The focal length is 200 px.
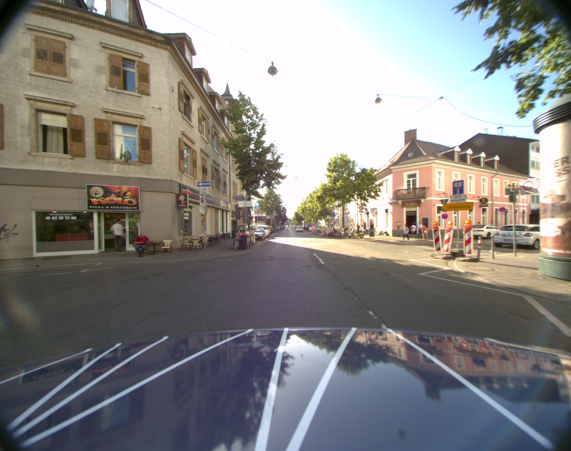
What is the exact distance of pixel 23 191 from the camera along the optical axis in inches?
367

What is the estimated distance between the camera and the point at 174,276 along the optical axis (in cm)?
712

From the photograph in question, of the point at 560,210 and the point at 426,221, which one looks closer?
the point at 560,210

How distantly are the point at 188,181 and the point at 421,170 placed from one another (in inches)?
923

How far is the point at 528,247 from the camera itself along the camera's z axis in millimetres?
11564

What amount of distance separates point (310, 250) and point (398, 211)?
16079 mm

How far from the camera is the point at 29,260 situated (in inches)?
372

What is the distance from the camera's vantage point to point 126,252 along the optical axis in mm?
11429

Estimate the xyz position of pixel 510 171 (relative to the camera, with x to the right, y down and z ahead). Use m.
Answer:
(34.79, -8.70, 31.12)

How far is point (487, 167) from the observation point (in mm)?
28234

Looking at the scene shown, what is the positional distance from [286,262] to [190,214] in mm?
9489

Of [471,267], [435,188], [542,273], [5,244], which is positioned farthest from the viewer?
[435,188]

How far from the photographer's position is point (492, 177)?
26511 millimetres

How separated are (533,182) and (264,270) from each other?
37.2 ft

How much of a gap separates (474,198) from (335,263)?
27.0 meters

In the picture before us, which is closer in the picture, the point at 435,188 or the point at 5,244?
the point at 5,244

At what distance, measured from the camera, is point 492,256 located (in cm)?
1012

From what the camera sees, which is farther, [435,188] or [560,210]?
[435,188]

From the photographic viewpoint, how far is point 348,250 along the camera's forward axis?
13.2 m

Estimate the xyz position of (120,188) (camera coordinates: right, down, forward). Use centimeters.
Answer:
(-877, -208, 1061)

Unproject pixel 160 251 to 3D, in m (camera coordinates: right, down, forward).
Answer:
(-7.15, 1.34, 11.41)

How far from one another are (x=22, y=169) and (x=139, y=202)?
469 cm

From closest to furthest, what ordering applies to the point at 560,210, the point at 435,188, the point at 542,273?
the point at 560,210, the point at 542,273, the point at 435,188
